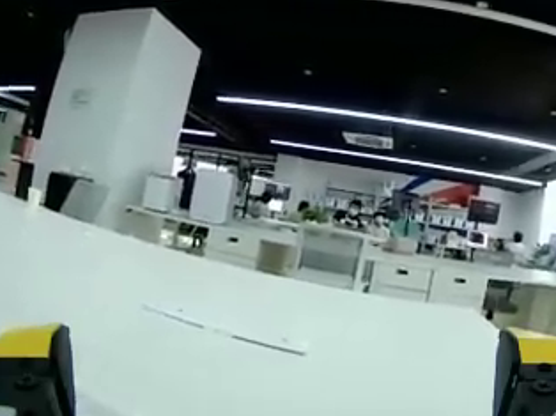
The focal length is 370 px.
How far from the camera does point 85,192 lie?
195.3 cm

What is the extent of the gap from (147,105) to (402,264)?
2.548m

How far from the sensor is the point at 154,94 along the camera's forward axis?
10.671 ft

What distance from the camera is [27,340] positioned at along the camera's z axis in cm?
8.3

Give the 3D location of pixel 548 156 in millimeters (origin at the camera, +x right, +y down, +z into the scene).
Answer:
(4225, -703, 4715)

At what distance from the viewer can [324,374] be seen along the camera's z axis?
0.485 metres

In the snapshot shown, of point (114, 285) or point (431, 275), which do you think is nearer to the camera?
point (114, 285)

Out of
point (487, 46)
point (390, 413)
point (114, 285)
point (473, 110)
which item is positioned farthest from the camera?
point (473, 110)

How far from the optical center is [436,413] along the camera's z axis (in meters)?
0.379

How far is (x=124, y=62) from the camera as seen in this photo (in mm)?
2948

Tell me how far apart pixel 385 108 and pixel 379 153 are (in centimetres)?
67.0

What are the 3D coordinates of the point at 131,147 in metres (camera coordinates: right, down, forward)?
(-1.290, -0.512, 3.098)

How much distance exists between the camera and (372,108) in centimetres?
471.6

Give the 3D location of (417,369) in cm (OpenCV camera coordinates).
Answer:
(21.9, 26.2, 53.1)

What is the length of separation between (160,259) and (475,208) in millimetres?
4806

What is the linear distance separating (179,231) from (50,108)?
5.935 ft

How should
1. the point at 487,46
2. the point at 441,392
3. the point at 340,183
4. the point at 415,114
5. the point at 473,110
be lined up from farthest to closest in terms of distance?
the point at 340,183 > the point at 415,114 > the point at 473,110 > the point at 487,46 > the point at 441,392

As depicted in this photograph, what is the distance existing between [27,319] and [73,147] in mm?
3076

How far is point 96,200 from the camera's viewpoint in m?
1.956

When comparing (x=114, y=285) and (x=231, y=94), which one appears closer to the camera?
(x=114, y=285)

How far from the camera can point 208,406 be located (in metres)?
0.349

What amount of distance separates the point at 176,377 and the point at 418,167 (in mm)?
5213

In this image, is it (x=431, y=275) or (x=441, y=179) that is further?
(x=441, y=179)
